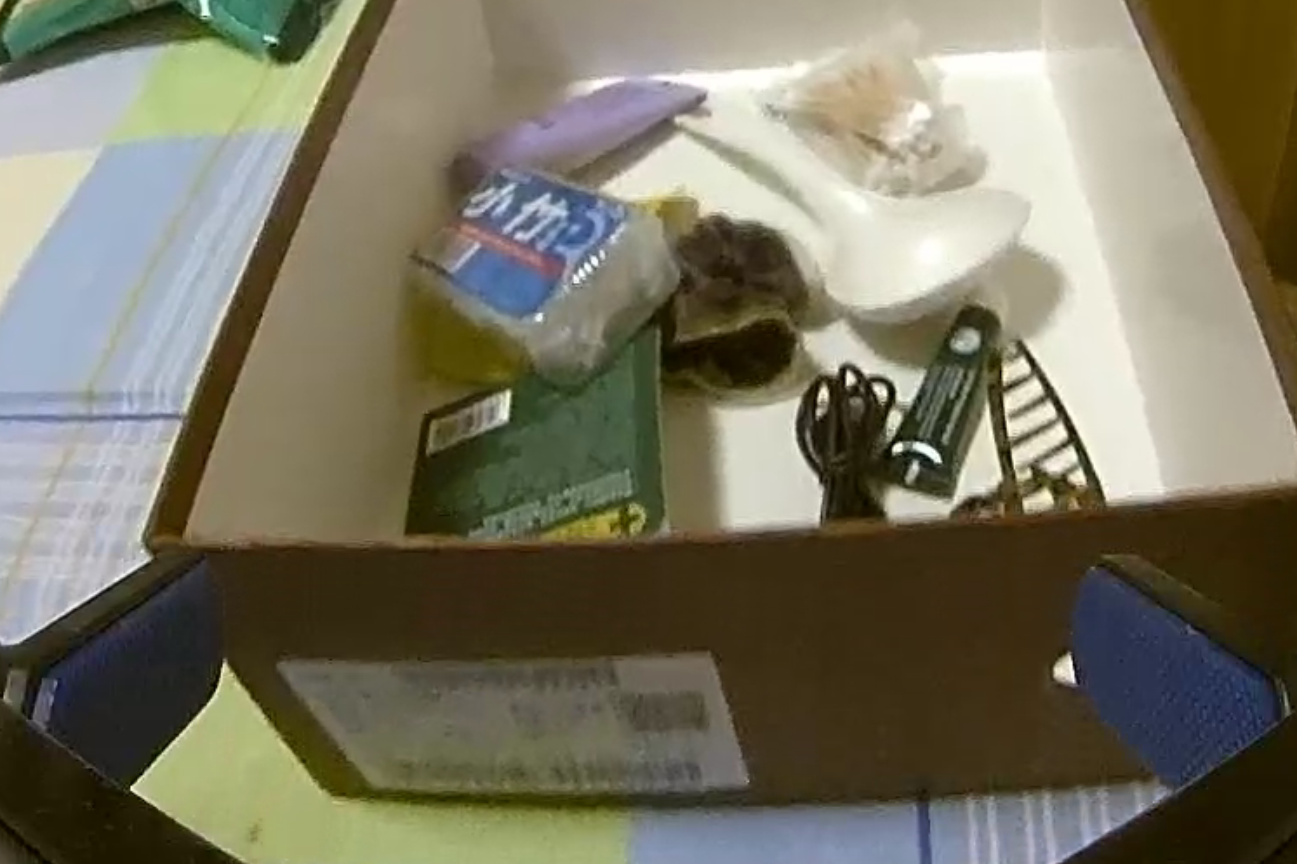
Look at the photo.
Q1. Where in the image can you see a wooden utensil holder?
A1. This image doesn't seem to have a wooden utensil holder in it.

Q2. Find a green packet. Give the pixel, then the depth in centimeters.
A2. column 558, row 461, 37.3 centimetres

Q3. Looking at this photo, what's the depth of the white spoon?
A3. That's 43.4 centimetres.

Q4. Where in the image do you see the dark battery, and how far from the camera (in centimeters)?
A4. column 944, row 400, 39.1 centimetres

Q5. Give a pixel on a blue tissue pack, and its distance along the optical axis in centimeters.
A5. column 541, row 261, 39.3 centimetres

